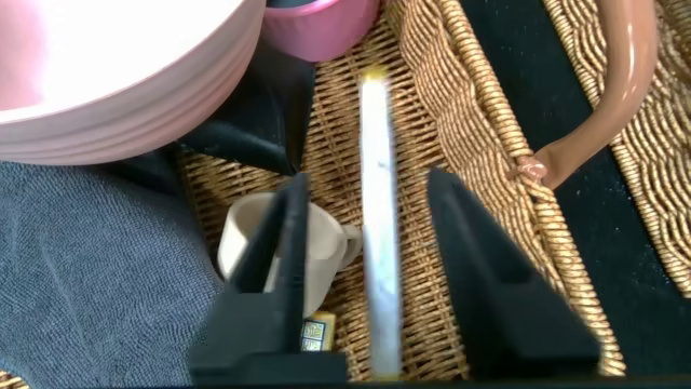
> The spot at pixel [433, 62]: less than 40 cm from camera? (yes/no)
Yes
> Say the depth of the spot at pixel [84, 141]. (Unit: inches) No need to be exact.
4 in
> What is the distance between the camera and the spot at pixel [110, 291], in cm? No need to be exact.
13 cm
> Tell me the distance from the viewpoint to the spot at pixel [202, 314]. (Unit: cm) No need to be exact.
13 cm
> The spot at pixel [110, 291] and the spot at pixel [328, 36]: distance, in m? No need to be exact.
0.17 m
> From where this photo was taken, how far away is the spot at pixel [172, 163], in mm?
206 mm
